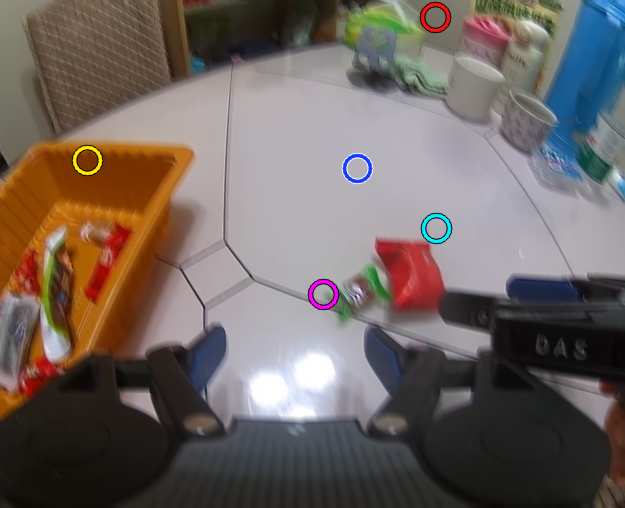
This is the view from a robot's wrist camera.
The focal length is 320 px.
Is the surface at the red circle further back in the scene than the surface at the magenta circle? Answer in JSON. {"result": true}
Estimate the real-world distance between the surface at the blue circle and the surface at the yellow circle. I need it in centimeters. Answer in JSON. {"result_cm": 27.7}
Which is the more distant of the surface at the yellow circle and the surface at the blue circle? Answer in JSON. {"result": "surface at the blue circle"}
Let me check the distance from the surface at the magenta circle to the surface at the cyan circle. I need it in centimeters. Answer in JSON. {"result_cm": 13.4}
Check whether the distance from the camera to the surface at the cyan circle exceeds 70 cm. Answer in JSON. {"result": false}
